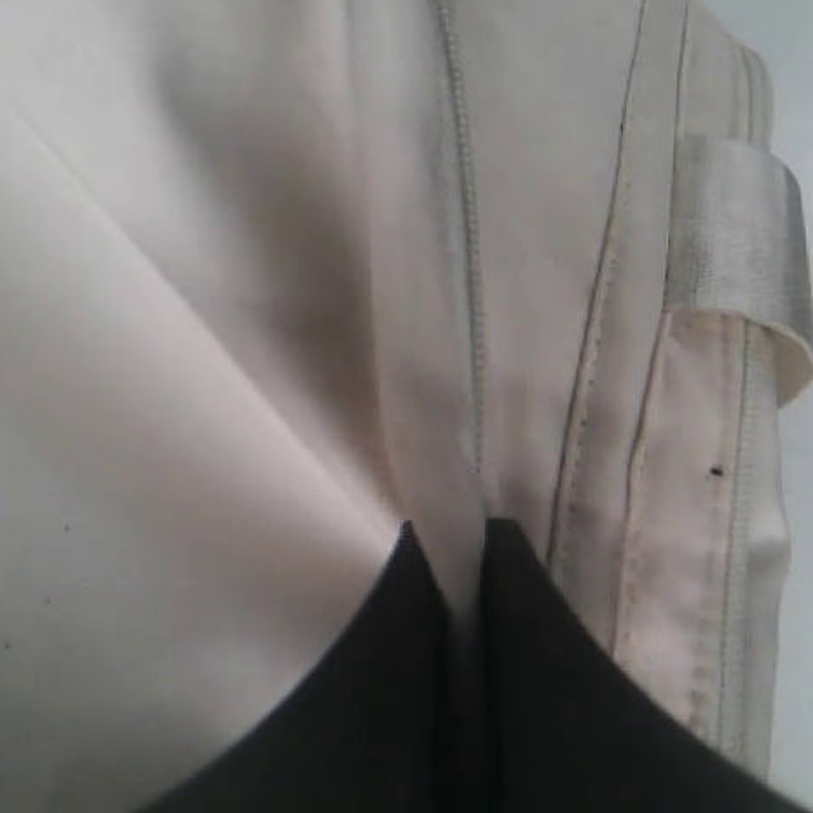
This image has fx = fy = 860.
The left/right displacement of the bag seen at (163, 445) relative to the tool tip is 0.078 m left.
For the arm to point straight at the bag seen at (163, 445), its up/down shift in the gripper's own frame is 0.031 m down.
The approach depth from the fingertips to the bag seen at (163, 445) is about 0.107 m.
